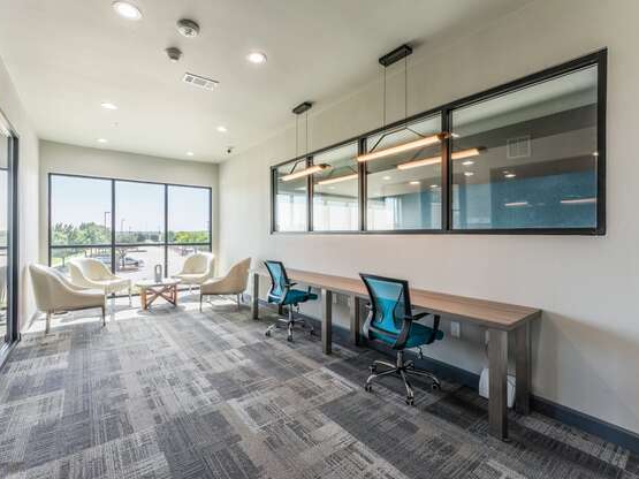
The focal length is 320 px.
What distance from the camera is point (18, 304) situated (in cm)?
401

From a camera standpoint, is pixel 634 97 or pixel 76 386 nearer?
pixel 634 97

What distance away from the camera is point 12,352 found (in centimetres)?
363

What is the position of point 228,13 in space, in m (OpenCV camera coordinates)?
(-0.75, -1.86, 2.58)

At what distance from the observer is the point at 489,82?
9.31 ft

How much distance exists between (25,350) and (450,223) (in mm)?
5086

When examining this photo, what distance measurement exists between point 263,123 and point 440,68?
2.90m

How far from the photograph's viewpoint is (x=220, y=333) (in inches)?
176

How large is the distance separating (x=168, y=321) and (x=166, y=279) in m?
1.71

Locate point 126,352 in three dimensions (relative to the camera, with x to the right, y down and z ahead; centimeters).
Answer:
(-232, 136, 373)

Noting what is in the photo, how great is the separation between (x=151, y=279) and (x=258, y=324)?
10.4 feet

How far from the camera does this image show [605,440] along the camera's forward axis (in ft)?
7.33

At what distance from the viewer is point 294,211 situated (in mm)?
5411

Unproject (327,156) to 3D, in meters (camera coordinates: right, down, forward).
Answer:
(0.11, -1.25, 4.74)

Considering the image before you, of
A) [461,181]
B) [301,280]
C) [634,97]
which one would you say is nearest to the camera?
[634,97]

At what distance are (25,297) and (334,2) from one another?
5.54m

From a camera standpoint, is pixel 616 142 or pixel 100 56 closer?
pixel 616 142

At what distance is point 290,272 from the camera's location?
4.99 meters

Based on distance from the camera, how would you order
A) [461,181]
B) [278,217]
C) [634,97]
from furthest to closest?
[278,217] > [461,181] > [634,97]

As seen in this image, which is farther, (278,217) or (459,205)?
(278,217)

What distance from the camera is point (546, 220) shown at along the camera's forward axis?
2520mm

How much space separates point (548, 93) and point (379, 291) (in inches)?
82.5

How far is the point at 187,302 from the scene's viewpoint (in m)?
6.38
